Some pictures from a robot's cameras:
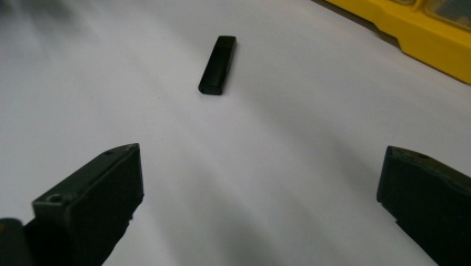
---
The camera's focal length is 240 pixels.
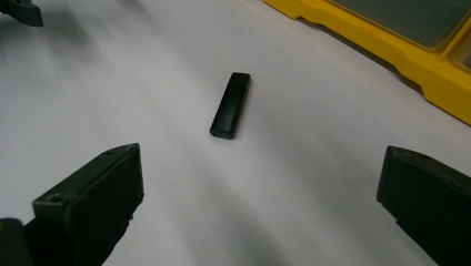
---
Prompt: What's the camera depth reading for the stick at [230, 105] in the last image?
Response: 7 inches.

